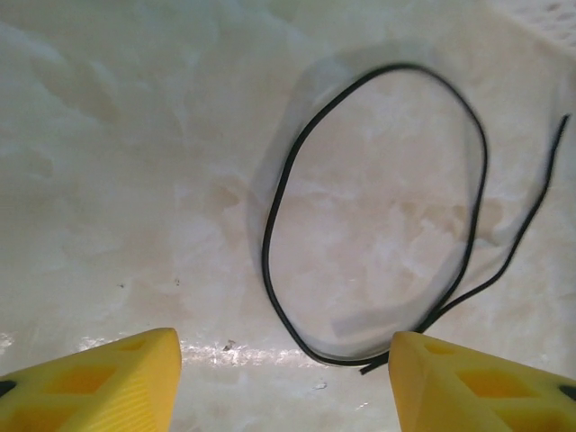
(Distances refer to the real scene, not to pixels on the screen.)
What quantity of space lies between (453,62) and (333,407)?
190mm

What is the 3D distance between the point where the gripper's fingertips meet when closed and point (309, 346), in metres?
0.09

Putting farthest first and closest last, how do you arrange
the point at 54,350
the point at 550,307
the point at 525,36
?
the point at 550,307
the point at 525,36
the point at 54,350

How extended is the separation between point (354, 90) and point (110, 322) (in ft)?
0.47

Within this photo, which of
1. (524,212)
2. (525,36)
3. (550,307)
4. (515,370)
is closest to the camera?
(515,370)

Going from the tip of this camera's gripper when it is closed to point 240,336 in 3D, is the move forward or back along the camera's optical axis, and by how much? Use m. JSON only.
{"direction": "forward", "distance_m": 0.067}

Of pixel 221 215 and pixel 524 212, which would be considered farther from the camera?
pixel 524 212

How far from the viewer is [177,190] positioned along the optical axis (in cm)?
14.1

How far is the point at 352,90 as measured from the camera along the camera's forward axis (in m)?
0.16

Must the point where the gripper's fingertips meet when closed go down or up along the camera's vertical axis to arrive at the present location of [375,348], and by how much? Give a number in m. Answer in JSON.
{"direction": "down", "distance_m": 0.036}

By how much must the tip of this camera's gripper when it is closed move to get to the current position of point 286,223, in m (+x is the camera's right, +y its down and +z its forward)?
(0.001, -0.032, 0.067)

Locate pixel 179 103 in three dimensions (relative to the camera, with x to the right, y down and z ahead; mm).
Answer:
(-40, -45, 137)

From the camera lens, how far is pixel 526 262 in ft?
0.74

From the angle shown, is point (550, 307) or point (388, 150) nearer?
point (388, 150)

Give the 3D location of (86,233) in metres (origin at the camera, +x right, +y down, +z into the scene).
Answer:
(-0.073, 0.005, 0.132)

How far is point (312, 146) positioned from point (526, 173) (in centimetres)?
14.4

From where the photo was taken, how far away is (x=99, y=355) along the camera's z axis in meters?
0.07

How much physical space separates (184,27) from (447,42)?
5.08 inches

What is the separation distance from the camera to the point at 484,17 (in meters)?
0.18

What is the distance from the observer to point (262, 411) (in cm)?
17.1

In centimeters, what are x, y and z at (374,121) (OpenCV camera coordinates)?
(4.4, -4.7, 16.9)

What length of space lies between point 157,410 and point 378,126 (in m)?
0.15

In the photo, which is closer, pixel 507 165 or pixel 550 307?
pixel 507 165

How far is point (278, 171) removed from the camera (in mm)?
155

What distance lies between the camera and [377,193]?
0.18m

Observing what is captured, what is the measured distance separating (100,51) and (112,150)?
0.04 metres

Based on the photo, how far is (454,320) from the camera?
0.21 metres
